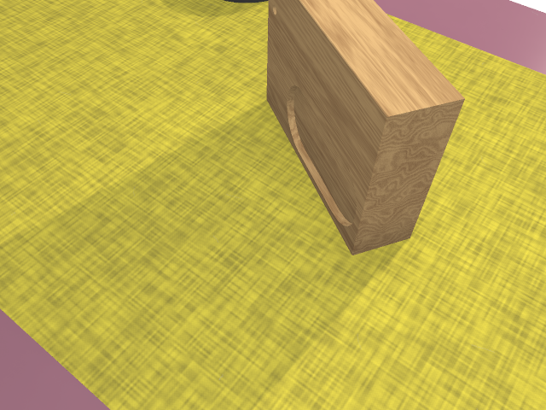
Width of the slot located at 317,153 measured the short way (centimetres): 5.4cm
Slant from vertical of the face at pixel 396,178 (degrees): 0°
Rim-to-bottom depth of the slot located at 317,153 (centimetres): 0.5cm
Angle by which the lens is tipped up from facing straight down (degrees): 40°
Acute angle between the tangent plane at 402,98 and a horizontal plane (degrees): 0°
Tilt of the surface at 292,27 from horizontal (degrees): 90°
